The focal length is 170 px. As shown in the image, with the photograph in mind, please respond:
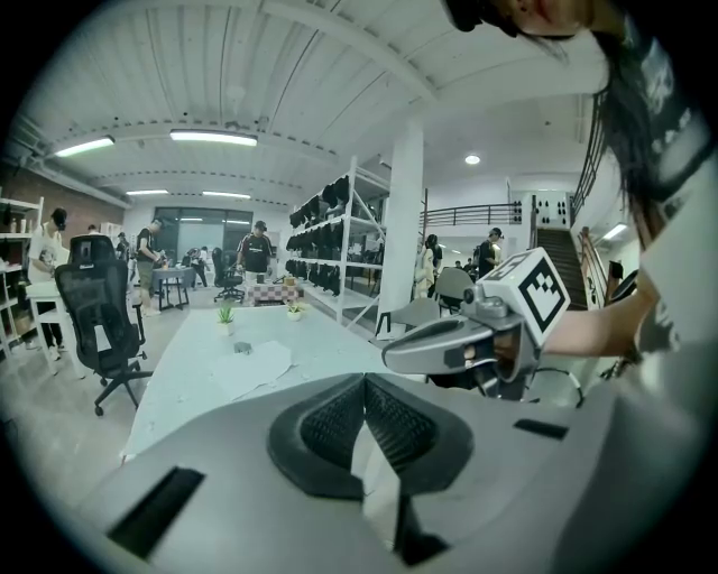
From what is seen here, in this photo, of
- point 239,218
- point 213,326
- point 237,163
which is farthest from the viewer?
point 239,218

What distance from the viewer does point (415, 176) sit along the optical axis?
1.517 m

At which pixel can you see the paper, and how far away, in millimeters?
[249,363], 383 millimeters

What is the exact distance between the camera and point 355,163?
4.497ft

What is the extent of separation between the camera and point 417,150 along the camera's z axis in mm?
1477

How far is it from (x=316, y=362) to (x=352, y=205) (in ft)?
5.026

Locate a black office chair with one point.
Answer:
(98, 314)

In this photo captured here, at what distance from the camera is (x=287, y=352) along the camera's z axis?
467 mm

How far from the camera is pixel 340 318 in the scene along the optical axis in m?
1.621

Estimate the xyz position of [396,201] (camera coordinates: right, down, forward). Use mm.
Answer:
(362, -879, 1576)

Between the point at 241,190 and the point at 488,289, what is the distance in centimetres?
586.9

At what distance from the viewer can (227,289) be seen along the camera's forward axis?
3.394m

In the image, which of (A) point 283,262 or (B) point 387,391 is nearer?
(B) point 387,391

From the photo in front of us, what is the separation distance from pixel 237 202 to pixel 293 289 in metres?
4.785

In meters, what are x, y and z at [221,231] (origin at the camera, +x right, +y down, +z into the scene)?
(-4.560, -1.857, 4.463)

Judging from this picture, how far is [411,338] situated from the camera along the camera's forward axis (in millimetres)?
179

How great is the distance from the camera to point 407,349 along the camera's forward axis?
150 mm

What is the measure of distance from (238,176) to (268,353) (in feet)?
15.809

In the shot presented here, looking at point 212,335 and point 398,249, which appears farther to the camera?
point 398,249
